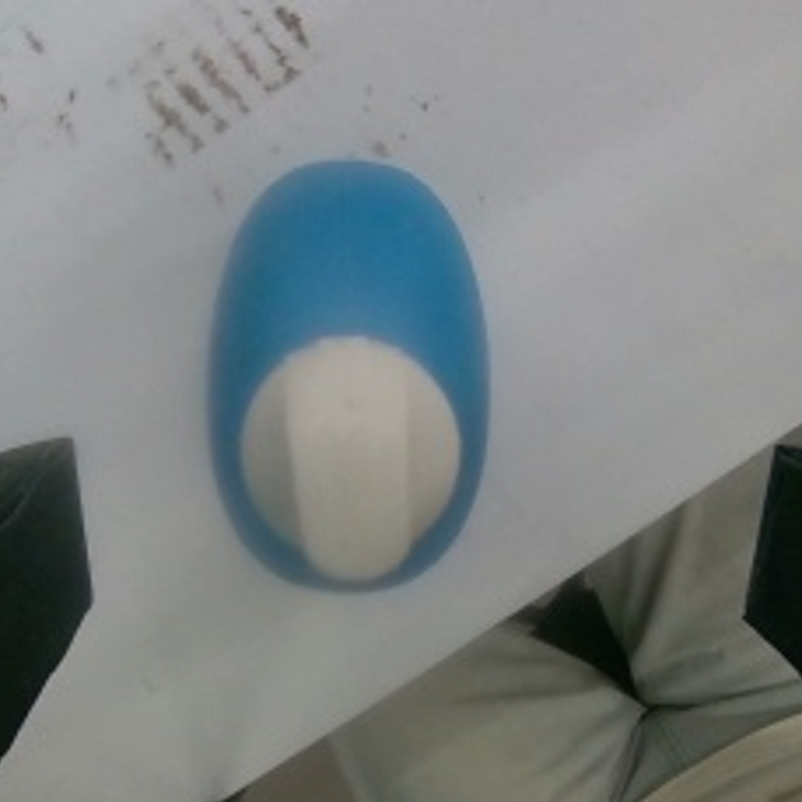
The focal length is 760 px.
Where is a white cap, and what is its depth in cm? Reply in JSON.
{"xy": [351, 429], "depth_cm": 10.4}
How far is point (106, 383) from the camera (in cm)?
29.9
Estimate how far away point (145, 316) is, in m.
0.29
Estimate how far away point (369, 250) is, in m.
0.13
